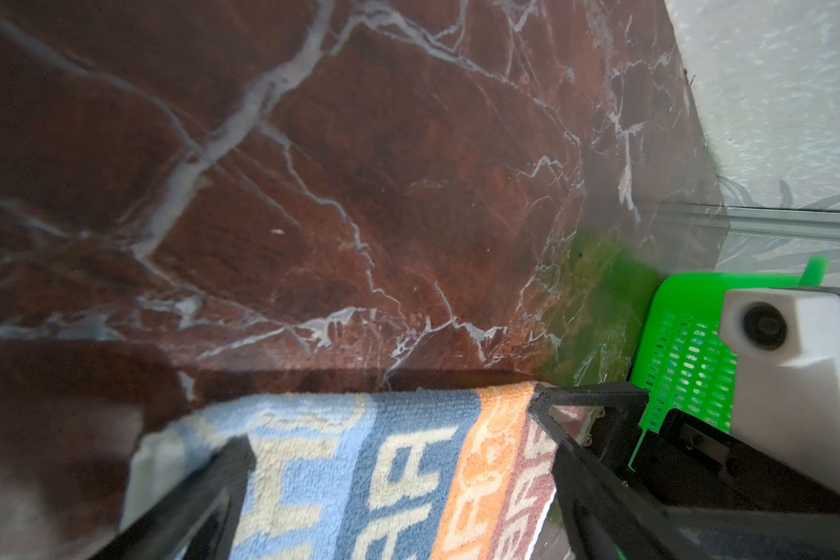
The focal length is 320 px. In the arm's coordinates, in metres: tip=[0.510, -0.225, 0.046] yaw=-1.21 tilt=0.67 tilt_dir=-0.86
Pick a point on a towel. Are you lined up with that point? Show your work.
Towel: pixel (386, 475)
Spot straight below the gripper: (355, 417)
Gap right in the image ~ 0.013 m
Gap up in the image ~ -0.032 m
Image right, in the arm's axes = (cos(yaw), sin(yaw)) = (cos(-1.21), sin(-1.21)) = (0.353, -0.936)
Image up, in the arm's axes = (-sin(yaw), cos(yaw)) = (0.936, 0.353)
Move = gap right * image right + gap up * image up = 0.013 * (0.353, -0.936) + (-0.032) * (0.936, 0.353) = (-0.025, -0.023) m
New position = tip + move = (0.510, -0.225) + (-0.025, -0.023) = (0.485, -0.248) m
Distance to move = sqrt((-0.025)**2 + (-0.023)**2) = 0.034 m
Lined up (within 0.02 m)? 0.034 >= 0.02, so no
